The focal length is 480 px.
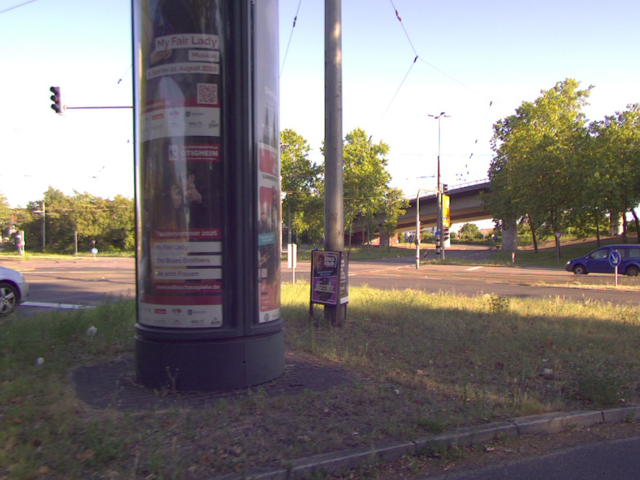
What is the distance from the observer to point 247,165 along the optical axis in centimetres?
470

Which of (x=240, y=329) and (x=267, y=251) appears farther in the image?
(x=267, y=251)

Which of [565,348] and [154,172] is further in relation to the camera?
[565,348]

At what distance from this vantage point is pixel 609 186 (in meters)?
41.1

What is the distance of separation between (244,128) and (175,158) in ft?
2.29

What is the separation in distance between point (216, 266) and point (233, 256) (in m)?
0.19

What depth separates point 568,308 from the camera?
993 centimetres

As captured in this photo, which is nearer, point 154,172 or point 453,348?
point 154,172

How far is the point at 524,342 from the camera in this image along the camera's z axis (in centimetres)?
673

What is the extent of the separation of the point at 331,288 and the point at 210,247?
3800 mm

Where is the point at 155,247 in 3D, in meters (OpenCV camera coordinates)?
(-1.54, 0.07, 4.53)

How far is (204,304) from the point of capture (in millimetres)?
4459

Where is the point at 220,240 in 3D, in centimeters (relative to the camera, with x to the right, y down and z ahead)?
(-92, 1, 446)

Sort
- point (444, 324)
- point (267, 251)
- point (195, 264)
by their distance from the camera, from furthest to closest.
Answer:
point (444, 324) → point (267, 251) → point (195, 264)

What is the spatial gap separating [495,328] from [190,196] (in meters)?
5.45

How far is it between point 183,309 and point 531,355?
4375mm

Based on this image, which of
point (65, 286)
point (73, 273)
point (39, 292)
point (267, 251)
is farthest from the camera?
point (73, 273)

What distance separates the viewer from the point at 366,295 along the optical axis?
10901 millimetres

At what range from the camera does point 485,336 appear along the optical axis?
281 inches

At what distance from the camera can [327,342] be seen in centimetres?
641

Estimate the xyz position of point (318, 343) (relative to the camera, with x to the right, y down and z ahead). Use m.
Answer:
(-0.02, 1.35, 6.51)

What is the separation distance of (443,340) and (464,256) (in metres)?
39.1

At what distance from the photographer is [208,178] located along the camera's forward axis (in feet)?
14.5
